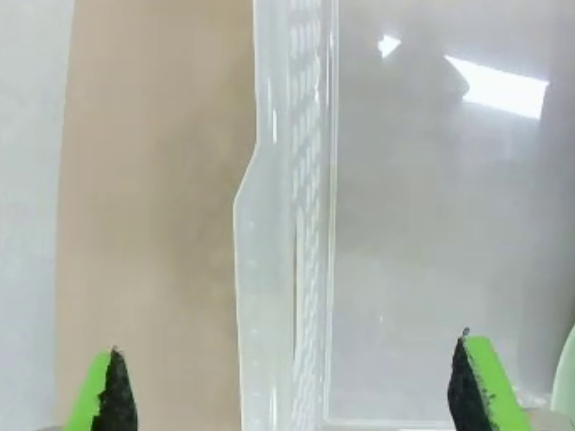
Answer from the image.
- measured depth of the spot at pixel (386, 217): 9in
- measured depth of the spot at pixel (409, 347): 10in
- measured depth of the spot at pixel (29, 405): 58in
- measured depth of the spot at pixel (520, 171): 8in
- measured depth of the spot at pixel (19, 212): 50in
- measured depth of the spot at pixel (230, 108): 8in
